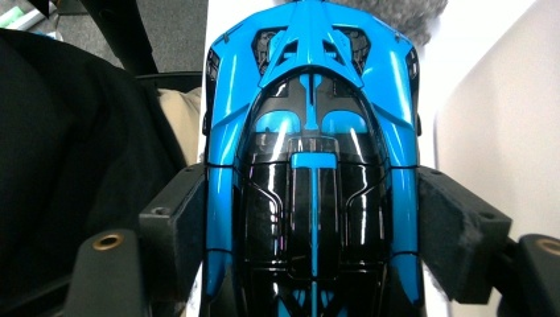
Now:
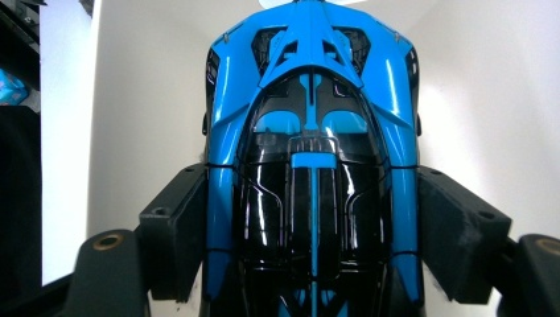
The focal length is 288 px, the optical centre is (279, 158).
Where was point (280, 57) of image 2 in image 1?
moved
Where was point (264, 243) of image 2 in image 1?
moved
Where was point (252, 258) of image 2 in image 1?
moved
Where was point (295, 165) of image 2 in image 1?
moved
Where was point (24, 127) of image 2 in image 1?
[136, 88]
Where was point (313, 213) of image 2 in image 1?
moved
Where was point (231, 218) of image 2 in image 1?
moved
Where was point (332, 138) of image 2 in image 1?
moved
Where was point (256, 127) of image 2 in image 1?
moved
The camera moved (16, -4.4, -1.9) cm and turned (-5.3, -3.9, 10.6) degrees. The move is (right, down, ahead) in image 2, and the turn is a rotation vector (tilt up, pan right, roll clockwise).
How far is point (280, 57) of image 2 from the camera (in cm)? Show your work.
Match in image 1: it moved, so can't triangulate
Depth by eye ≈ 8.2 cm
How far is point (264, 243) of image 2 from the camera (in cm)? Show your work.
Match in image 1: it moved, so can't triangulate
Depth by eye ≈ 6.8 cm
